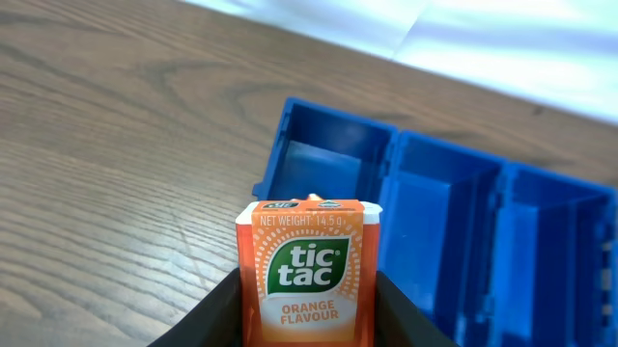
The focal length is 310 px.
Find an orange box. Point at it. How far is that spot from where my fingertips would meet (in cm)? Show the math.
Where the fingertips would meet: pixel (303, 290), depth ≈ 9.6 cm
Orange box: pixel (307, 239), depth ≈ 7.3 cm
Ahead = object depth - fingertip depth = 7.3 - 9.6 = -2.3 cm
Right of the fingertips ≈ 0.1 cm
Down from the fingertips ≈ -2.0 cm
Straight-line distance = √(ahead² + right² + down²) = √((-2.3)² + 0.1² + (-2.0)²) = 3.0 cm
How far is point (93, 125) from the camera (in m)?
0.32
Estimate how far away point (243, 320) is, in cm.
6.9
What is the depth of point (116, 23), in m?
0.36
